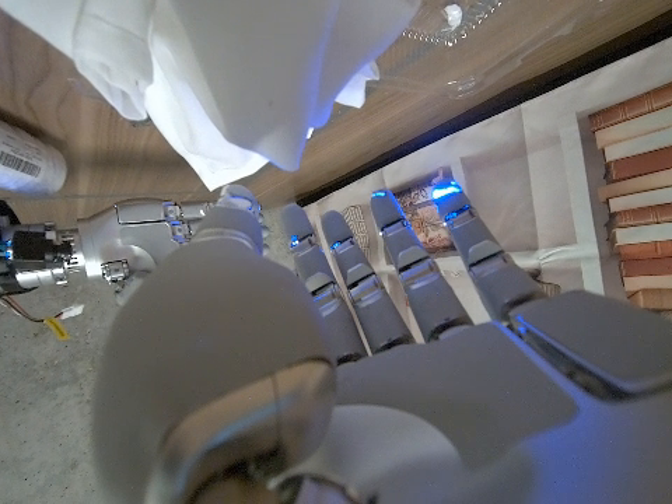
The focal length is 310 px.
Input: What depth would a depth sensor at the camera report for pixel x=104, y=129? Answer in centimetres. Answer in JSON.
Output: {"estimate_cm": 30.1}
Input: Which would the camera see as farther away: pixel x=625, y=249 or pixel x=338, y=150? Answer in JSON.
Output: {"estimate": "pixel x=338, y=150"}
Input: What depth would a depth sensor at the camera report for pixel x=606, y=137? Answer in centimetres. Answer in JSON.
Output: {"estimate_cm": 37.5}
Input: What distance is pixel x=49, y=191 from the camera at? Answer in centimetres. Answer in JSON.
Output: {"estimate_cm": 28.4}
